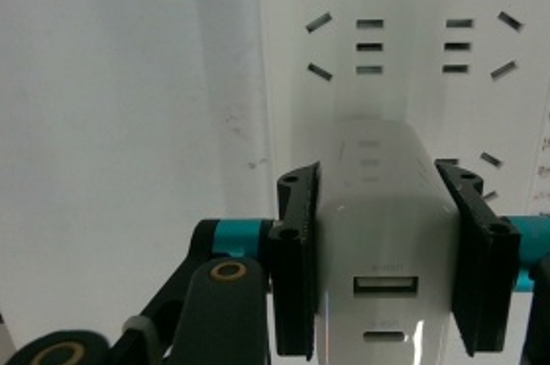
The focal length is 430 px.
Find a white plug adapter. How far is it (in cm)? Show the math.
Position in the image: (387, 214)
Endpoints: (318, 252), (454, 254)
Size in pixels = √((454 - 318)² + (254 - 252)²) = 136 px
Actual size ≈ 2.7 cm
Distance = focal length × actual size / size in pixels = 430 × 2.7 / 136 = 8.5 cm
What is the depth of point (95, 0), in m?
0.138
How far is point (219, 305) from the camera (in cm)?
6.2
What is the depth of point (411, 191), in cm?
8.1
